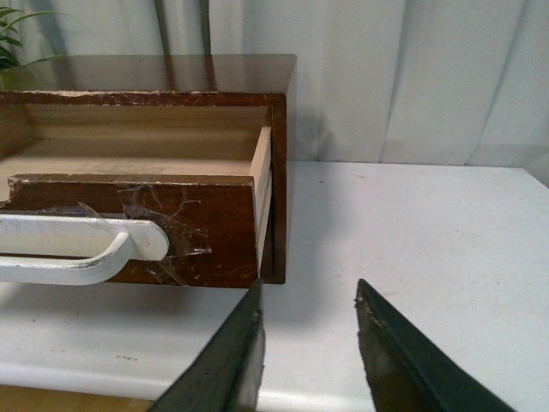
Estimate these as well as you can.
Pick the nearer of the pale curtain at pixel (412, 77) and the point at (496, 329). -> Should be the point at (496, 329).
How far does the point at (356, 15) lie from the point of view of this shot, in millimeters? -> Close to 501mm.
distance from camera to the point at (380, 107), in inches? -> Depth: 22.6in.
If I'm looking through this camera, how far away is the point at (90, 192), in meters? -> About 0.184m.
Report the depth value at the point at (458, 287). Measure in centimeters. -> I'd estimate 37.9cm.
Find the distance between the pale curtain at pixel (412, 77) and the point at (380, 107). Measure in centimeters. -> roughly 6.5cm
